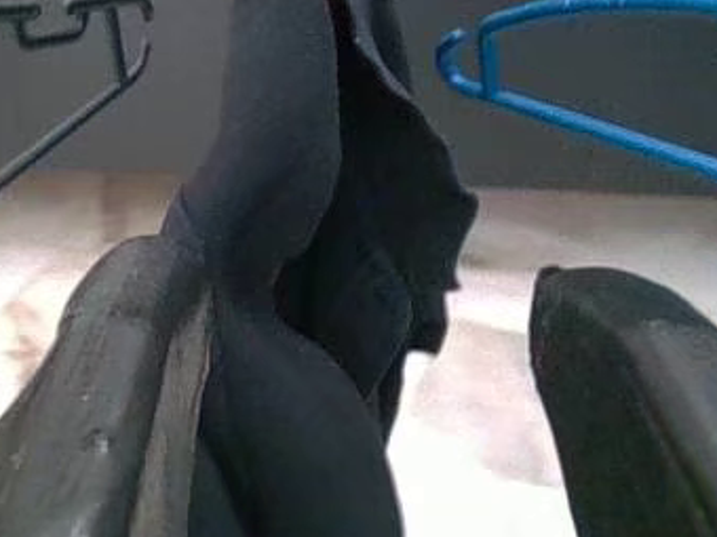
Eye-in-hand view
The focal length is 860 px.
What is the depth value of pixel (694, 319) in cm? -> ~8.1 cm
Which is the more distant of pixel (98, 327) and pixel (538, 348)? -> pixel (538, 348)
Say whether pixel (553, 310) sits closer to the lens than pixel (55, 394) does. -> nope
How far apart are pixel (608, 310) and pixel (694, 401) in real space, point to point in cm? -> ~1.3 cm
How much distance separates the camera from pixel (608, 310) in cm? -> ~8.2 cm
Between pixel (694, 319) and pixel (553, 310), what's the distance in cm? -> ~1.7 cm
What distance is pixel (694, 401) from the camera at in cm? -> ~7.1 cm
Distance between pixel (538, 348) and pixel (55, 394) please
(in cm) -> ~5.9 cm
